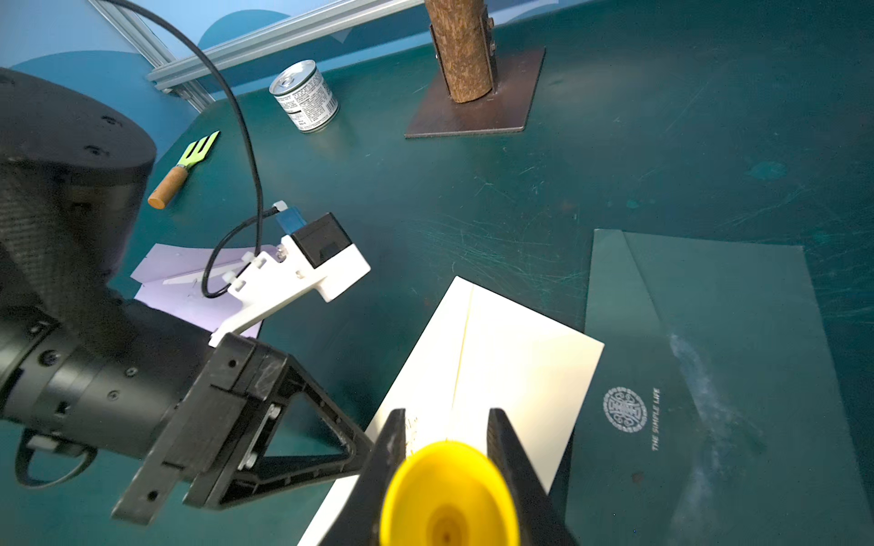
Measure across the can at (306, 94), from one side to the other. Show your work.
Physical size ≈ 7.0 cm
Edge pixels: (286, 112), (324, 81)
Size in the image = √((324 − 286)² + (112 − 81)²) = 49 px
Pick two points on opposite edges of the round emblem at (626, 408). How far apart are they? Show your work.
Physical size ≈ 2.2 cm
Edge pixels: (611, 423), (639, 396)
Size in the image = √((639 − 611)² + (423 − 396)²) = 39 px
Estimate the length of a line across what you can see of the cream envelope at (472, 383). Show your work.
Physical size ≈ 11.4 cm
Edge pixels: (410, 355), (572, 430)
Size in the image = √((572 − 410)² + (430 − 355)²) = 179 px
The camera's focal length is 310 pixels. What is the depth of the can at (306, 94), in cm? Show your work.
Depth = focal length × physical size / size in the image = 310 × 7.0 / 49 = 44.3 cm
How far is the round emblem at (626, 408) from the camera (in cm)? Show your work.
Depth = focal length × physical size / size in the image = 310 × 2.2 / 39 = 17.5 cm
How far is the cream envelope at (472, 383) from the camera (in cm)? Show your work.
Depth = focal length × physical size / size in the image = 310 × 11.4 / 179 = 19.7 cm
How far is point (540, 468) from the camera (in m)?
0.17
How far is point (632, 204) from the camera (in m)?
0.24
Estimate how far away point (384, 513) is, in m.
0.06
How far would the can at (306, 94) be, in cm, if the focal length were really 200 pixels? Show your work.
Depth = focal length × physical size / size in the image = 200 × 7.0 / 49 = 28.6 cm
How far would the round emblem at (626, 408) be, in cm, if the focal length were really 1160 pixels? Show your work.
Depth = focal length × physical size / size in the image = 1160 × 2.2 / 39 = 65.4 cm
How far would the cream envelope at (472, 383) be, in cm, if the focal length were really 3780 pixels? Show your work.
Depth = focal length × physical size / size in the image = 3780 × 11.4 / 179 = 240.7 cm
